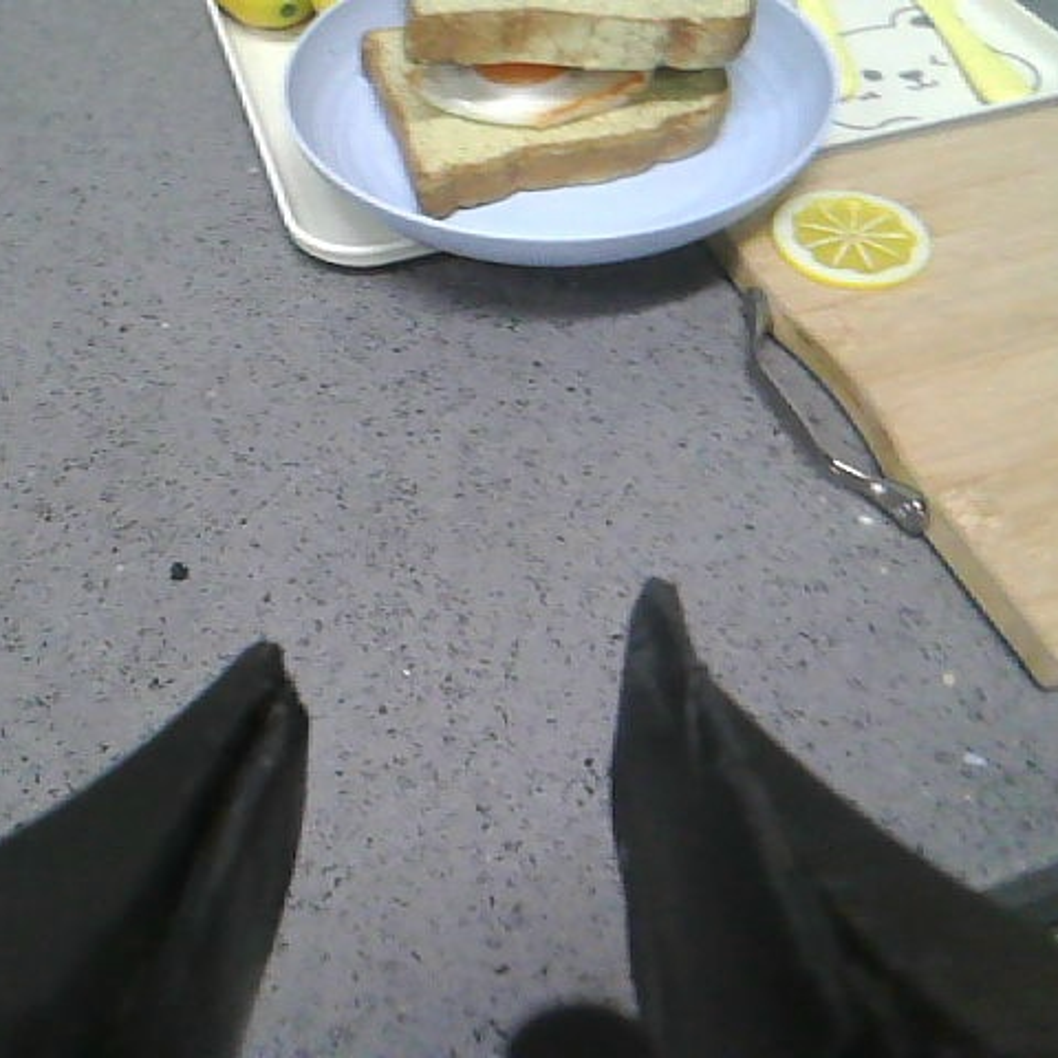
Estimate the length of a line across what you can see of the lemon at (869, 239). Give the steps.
Actual size ≈ 6.0 cm
Opposite edges: (774, 239), (929, 239)
Size in the image = 929 - 774 = 155 px
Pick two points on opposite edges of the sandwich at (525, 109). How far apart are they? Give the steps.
Actual size ≈ 13.9 cm
Opposite edges: (384, 109), (726, 109)
Size in the image = 726 - 384 = 342 px
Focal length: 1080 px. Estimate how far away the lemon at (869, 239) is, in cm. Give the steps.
Distance = focal length × actual size / size in the image = 1080 × 6.0 / 155 = 41.8 cm
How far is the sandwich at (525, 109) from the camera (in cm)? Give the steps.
Distance = focal length × actual size / size in the image = 1080 × 13.9 / 342 = 43.9 cm
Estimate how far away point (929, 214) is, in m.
0.435
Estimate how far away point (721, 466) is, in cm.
36.3
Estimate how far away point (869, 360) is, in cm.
38.0
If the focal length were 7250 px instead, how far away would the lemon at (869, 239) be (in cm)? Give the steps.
Distance = focal length × actual size / size in the image = 7250 × 6.0 / 155 = 280.6 cm
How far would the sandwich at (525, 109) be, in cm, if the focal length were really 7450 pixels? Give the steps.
Distance = focal length × actual size / size in the image = 7450 × 13.9 / 342 = 302.8 cm
